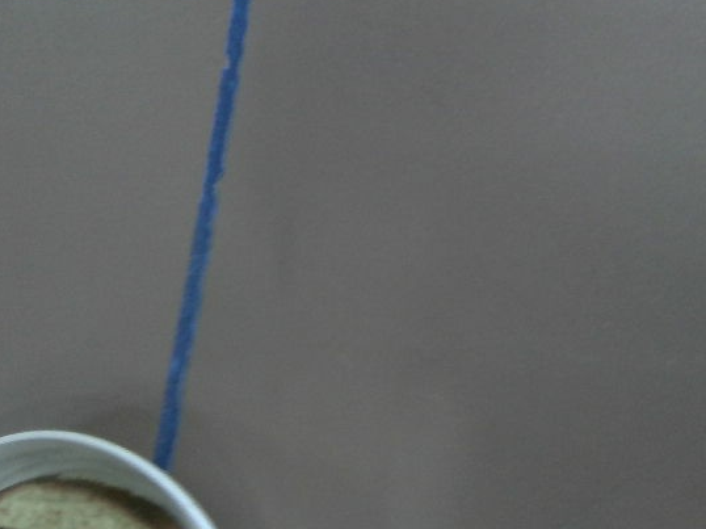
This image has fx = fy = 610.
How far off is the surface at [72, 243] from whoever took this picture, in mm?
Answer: 307 mm
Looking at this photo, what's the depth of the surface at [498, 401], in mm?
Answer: 242 mm
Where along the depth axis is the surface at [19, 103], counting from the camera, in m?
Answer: 0.327 m
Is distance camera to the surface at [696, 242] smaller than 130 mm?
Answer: nope
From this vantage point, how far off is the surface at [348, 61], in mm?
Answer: 277 mm
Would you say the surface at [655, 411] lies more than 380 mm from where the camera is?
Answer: nope
